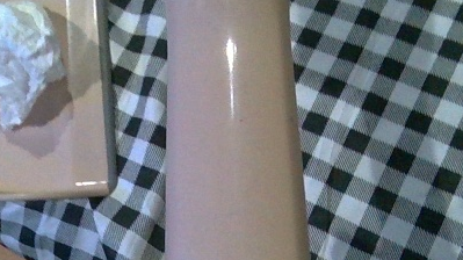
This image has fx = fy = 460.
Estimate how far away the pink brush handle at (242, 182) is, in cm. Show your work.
True span ≈ 2.4 cm
Edge pixels: (166, 185), (302, 180)
Span in the image = √((302 - 166)² + (185 - 180)²) = 136 px
Distance from the camera = focal length · true span / span in the image = 460 · 2.4 / 136 = 8.1 cm
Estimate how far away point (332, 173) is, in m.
0.211
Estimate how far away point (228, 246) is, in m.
0.073
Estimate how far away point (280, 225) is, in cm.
7.5
